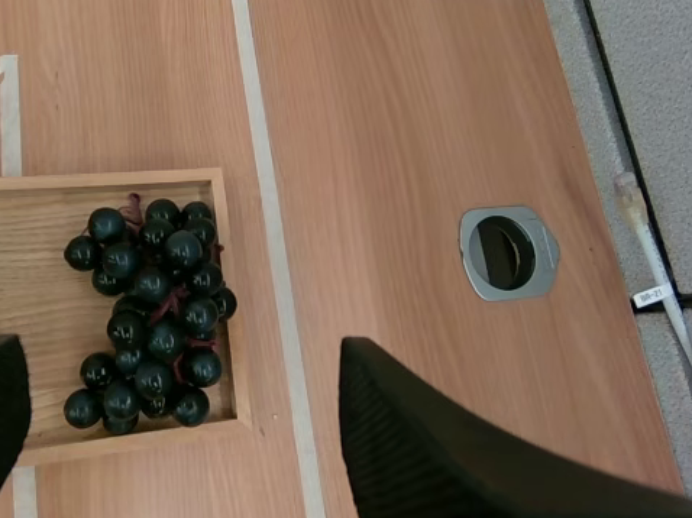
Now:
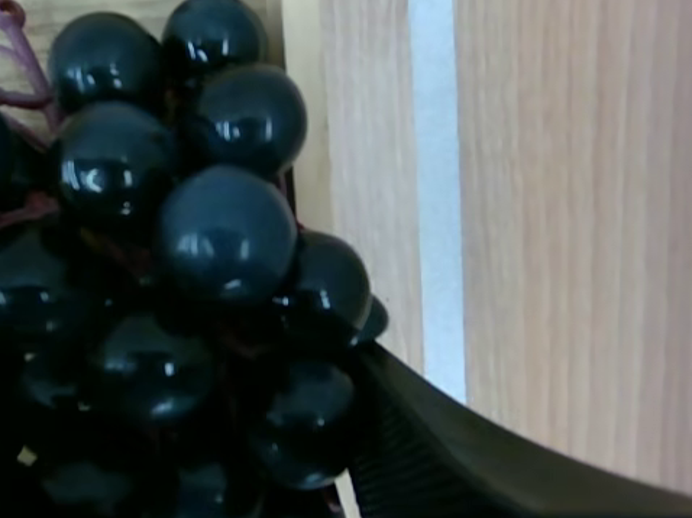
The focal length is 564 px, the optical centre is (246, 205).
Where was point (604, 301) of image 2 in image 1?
[358, 318]
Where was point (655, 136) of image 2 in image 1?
[365, 249]
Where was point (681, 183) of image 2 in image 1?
[380, 267]
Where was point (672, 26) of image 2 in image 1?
[363, 209]
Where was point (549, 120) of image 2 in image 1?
[321, 244]
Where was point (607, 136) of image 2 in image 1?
[346, 249]
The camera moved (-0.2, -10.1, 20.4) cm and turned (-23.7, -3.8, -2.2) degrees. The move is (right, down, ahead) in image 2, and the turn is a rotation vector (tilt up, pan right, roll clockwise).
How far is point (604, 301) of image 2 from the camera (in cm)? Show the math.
Same point in image 1: (358, 318)
Lens distortion: small
Corrected for the turn = (358, 318) rotated by (23.7, 3.8, 2.2) degrees = (398, 86)
Shift in y = 86 − 301 = -215 px
Pixels from centre = 86 − 205 = -119 px
Depth = (focal length × move down − pixels from centre × move ahead) / shift = (564 × (-10.1) − (-119) × 20.4) / (-215) = (-5696.4 − (-2427.6)) / (-215) = -3268.8 / (-215) = 15.2 cm
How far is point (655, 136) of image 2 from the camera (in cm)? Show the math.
Same point in image 1: (365, 249)
Lens distortion: small
Corrected for the turn = (365, 249) rotated by (23.7, 3.8, 2.2) degrees = (416, 13)
Shift in x = 416 − 655 = -239 px
Pixels from centre = 416 − 246 = 170 px
Depth = (focal length × move right − pixels from centre × move ahead) / shift = (564 × (-0.2) − 170 × 20.4) / (-239) = (-112.8 − 3468) / (-239) = -3580.8 / (-239) = 15.0 cm
